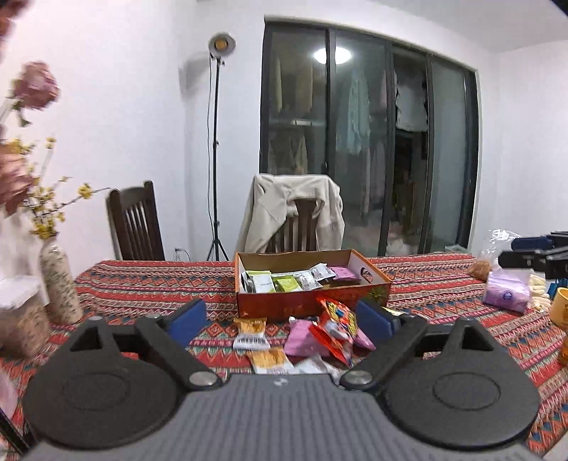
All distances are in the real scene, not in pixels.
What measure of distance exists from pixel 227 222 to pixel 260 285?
60.87 inches

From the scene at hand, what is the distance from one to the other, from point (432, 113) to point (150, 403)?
2.838 metres

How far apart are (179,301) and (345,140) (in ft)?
6.848

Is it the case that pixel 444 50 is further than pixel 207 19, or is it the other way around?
pixel 444 50

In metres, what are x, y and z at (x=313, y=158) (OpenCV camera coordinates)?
(0.271, -0.667, 2.187)

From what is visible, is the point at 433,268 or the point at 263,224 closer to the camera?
the point at 433,268

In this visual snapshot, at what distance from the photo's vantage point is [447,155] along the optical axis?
7.316 feet

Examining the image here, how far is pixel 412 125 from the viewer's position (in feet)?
8.745

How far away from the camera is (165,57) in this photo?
118.8 centimetres

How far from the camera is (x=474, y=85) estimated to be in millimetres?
1995

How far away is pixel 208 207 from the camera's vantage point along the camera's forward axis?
1963 millimetres

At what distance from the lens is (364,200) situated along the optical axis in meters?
2.390

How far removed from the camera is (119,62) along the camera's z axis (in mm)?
718

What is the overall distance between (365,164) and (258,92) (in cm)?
114.7

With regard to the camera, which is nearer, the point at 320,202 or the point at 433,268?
the point at 433,268

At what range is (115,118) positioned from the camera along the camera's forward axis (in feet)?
2.592

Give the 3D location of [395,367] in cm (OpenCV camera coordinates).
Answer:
(3.2, 3.7, 6.3)

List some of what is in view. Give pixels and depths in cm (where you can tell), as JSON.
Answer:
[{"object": "open cardboard box", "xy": [312, 305], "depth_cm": 50.6}, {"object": "pink packet", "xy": [300, 337], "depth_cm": 43.0}, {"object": "patterned red tablecloth", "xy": [149, 284], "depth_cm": 63.1}, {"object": "red packet", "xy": [336, 328], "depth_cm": 40.3}, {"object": "yellow cup", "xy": [561, 307]}, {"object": "snack bag", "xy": [488, 262]}]
